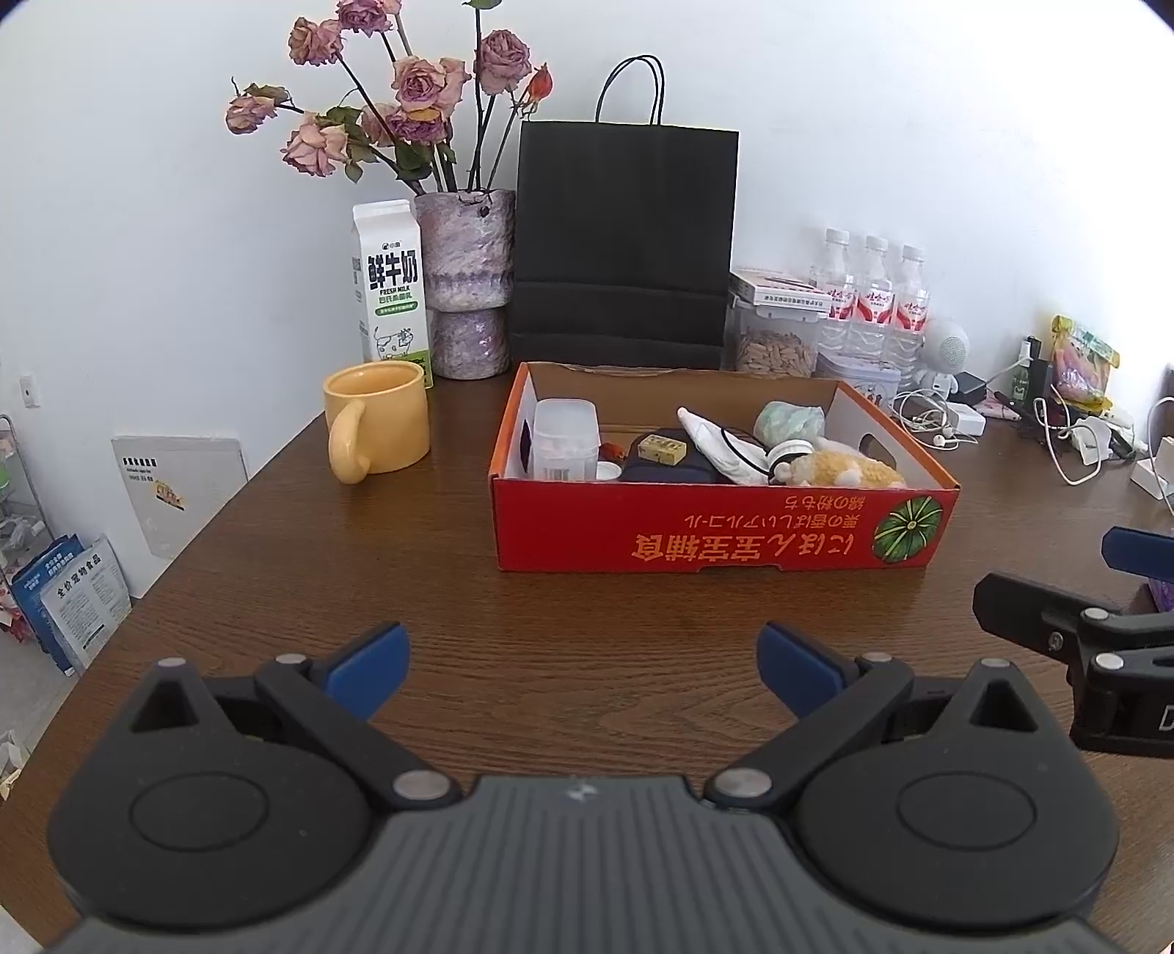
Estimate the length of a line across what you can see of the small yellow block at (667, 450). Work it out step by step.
Actual size ≈ 3.7 cm
Edges: (638, 444), (685, 455)
Apparent size = √((685 − 638)² + (455 − 444)²) = 48 px
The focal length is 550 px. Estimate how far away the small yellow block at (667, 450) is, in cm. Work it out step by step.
Distance = focal length × actual size ÷ apparent size = 550 × 3.7 ÷ 48 = 42.4 cm
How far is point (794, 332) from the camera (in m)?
0.613
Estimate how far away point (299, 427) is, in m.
0.851
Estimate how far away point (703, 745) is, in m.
0.242
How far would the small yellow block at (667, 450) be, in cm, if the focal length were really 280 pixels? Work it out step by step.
Distance = focal length × actual size ÷ apparent size = 280 × 3.7 ÷ 48 = 21.6 cm
